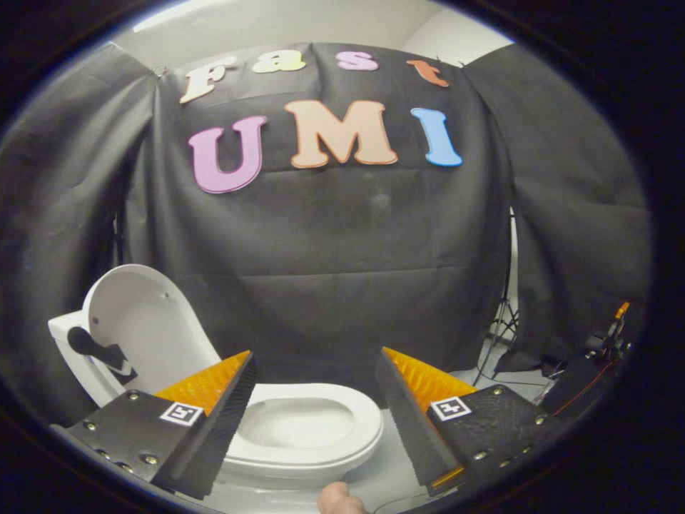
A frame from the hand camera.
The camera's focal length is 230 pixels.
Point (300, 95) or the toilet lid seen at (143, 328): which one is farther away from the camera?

point (300, 95)

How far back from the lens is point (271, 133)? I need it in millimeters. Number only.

694

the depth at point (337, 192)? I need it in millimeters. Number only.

731

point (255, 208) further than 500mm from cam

Yes

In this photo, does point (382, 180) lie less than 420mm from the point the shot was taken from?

No

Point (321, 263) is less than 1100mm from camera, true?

Yes

